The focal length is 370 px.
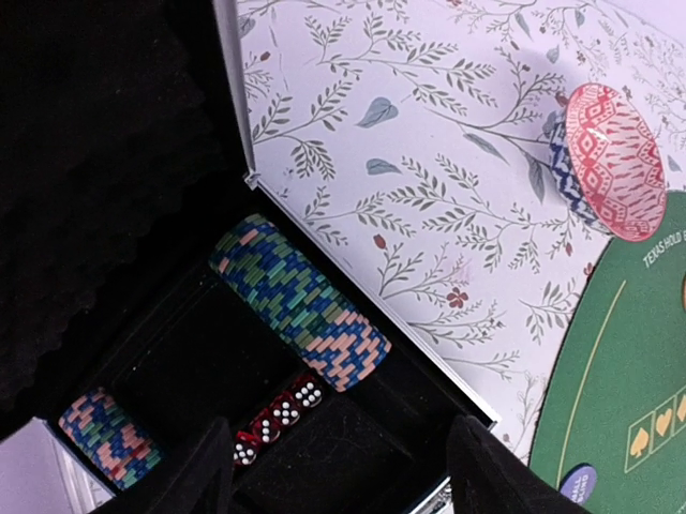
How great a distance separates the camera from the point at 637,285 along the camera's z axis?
0.25 meters

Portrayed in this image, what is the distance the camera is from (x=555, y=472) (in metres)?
0.23

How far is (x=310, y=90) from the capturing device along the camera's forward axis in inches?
8.97

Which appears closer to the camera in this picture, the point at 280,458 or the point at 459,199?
the point at 280,458

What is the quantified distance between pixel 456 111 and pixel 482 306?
13.9cm

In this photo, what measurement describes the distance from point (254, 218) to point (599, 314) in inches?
10.71

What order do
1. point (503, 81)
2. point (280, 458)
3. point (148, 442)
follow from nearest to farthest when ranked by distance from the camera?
point (148, 442)
point (280, 458)
point (503, 81)

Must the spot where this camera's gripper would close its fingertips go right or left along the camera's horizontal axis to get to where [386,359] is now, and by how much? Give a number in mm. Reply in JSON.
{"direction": "right", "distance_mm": 26}

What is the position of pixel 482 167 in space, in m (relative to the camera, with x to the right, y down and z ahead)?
(0.101, -0.059, 0.240)

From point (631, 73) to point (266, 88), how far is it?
1.274ft

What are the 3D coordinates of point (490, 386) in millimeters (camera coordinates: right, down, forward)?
(105, 93, 228)

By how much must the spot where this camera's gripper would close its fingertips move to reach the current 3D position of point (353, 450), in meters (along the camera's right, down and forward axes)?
(0.008, 0.069, 0.106)

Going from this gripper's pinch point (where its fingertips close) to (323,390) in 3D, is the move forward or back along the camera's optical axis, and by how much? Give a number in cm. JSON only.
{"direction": "forward", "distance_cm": 10.0}

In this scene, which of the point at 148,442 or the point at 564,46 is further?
the point at 564,46

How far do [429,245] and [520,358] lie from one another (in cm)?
10.8

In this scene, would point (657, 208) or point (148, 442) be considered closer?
point (148, 442)

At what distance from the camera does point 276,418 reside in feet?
0.62

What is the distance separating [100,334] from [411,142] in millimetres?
221

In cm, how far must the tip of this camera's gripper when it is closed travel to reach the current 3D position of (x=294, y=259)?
9.9

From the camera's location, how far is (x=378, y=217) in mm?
227

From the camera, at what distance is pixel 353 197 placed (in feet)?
0.74

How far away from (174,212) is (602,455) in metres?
0.39

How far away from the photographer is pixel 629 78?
0.28m

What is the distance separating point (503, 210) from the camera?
240 millimetres

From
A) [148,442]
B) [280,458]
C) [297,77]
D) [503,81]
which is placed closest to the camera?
[148,442]

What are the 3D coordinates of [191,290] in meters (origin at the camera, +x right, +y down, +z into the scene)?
(-0.078, 0.020, 0.180)

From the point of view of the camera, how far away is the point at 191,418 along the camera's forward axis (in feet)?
0.61
